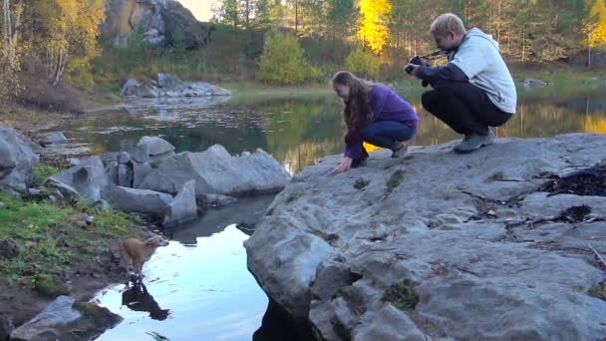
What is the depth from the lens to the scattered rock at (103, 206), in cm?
955.5
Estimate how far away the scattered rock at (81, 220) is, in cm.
846.1
